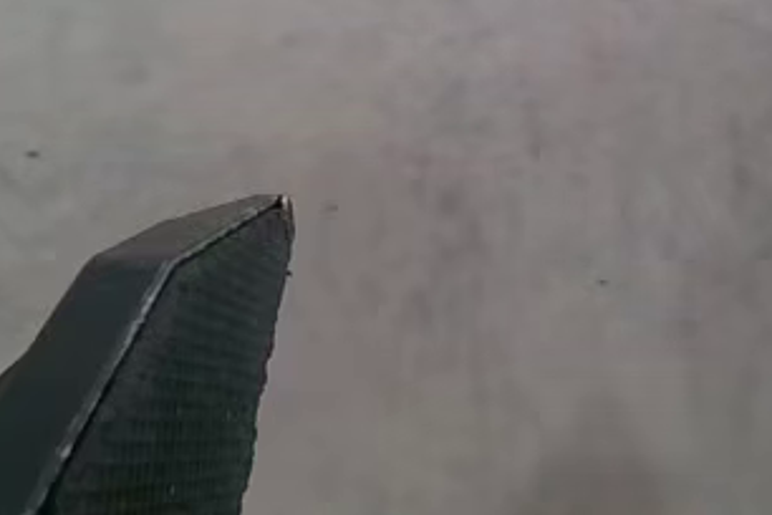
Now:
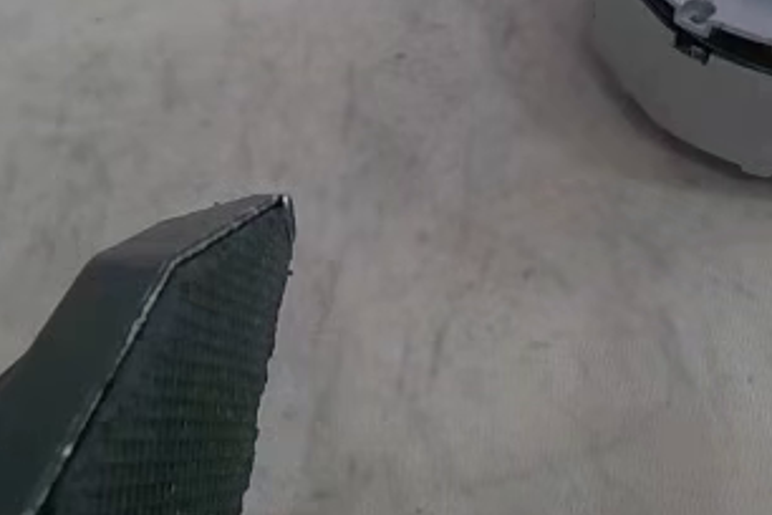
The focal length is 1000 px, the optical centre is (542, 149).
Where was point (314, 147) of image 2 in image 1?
[704, 219]
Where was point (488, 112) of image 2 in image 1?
out of view
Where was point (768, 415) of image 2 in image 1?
out of view
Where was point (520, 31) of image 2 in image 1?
out of view
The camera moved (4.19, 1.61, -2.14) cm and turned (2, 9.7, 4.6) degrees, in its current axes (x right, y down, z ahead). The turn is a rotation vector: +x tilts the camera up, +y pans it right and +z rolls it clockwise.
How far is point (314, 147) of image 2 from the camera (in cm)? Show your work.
Same point in image 1: (704, 219)
Lens distortion: small
Corrected for the turn = (704, 219) rotated by (-2, -9.7, -4.6) degrees = (540, 247)
Shift in x = 540 − 314 = 226 px
Pixels from centre = 540 − 542 = -2 px
Depth = (focal length × move right − pixels from centre × move ahead) ÷ shift = (1000 × 4.19 − (-2) × (-2.14)) ÷ 226 = (4190 − 4.28) ÷ 226 = 4185.72 ÷ 226 = 18.5 cm
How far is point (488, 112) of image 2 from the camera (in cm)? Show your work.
Same point in image 1: out of view, so can't triangulate
Depth by eye ≈ 19.3 cm
